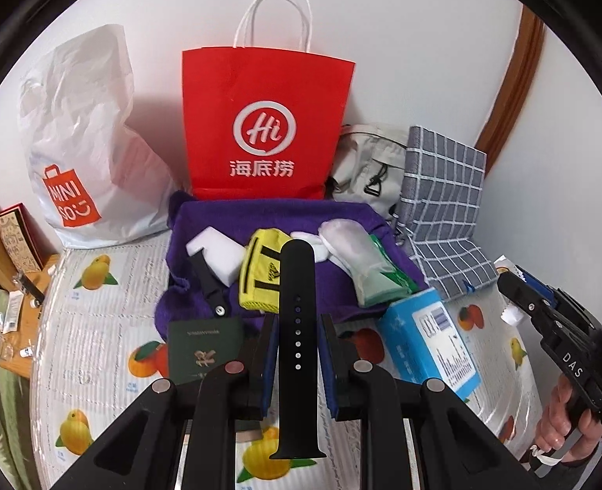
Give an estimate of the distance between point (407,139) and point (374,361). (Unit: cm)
34.5 centimeters.
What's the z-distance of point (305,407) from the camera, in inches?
3.9 inches.
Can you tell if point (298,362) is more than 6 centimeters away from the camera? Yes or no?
Yes.
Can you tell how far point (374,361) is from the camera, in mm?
275 millimeters.
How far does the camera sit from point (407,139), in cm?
34.8 centimeters.
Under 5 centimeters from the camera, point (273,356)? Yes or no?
No.
